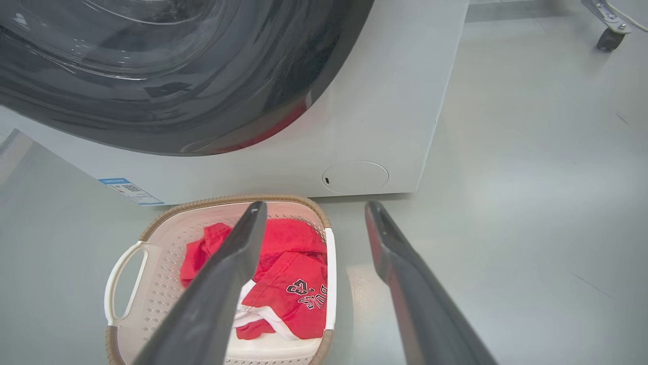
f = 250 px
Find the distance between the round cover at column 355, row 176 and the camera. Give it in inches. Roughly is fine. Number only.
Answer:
17
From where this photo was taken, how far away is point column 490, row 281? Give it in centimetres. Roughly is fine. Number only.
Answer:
40
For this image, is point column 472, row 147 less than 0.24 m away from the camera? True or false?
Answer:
false
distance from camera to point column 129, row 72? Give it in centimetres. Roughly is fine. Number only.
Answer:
26
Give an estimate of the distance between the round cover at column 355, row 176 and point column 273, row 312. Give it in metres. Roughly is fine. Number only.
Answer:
0.25
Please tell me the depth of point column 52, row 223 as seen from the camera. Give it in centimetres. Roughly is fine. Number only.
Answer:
65
